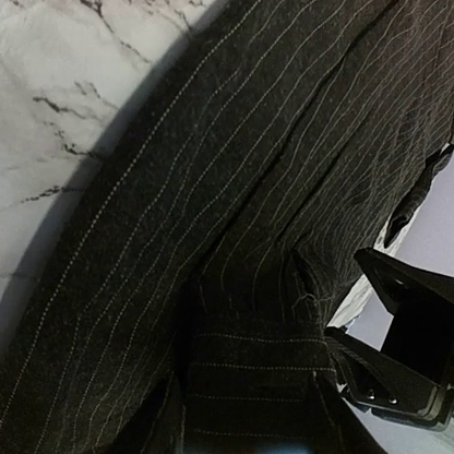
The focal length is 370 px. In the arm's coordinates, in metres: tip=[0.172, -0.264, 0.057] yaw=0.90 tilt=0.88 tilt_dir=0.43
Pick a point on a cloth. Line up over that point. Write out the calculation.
Cloth: at (271, 155)
Where the gripper would land: (149, 309)
Gap right in the image ≈ 0.064 m
Gap up in the image ≈ 0.023 m
Image right, in the arm's axes = (cos(yaw), sin(yaw)) = (cos(0.90), sin(0.90)) = (0.622, 0.783)
Image up, in the arm's axes = (-sin(yaw), cos(yaw)) = (-0.783, 0.622)
Move = gap right × image right + gap up × image up = 0.064 × (0.622, 0.783) + 0.023 × (-0.783, 0.622) = (0.022, 0.064) m
Target = tip + move = (0.172, -0.264) + (0.022, 0.064) = (0.194, -0.200) m
Length of the move = √(0.022² + 0.064²) = 0.068 m
Already lined up (within 0.02 m)? 0.068 ≥ 0.02, so no
